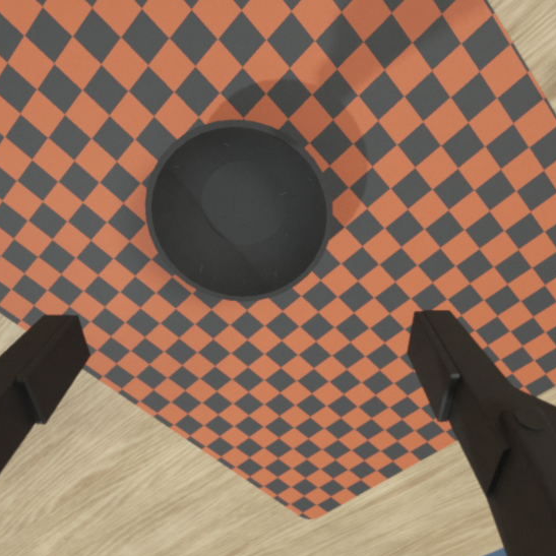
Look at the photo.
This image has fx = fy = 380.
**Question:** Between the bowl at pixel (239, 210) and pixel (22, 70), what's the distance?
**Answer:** 4.8 inches

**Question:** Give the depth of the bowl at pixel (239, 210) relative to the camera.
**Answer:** 8.2 inches

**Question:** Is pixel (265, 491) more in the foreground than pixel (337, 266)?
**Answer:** No

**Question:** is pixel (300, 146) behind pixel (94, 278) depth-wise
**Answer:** No

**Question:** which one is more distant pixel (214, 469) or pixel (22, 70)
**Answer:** Pixel (214, 469)

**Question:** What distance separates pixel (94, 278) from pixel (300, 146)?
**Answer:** 5.9 inches

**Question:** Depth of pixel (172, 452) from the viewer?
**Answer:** 11.9 inches

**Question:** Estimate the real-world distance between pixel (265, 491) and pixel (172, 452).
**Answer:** 3.3 inches

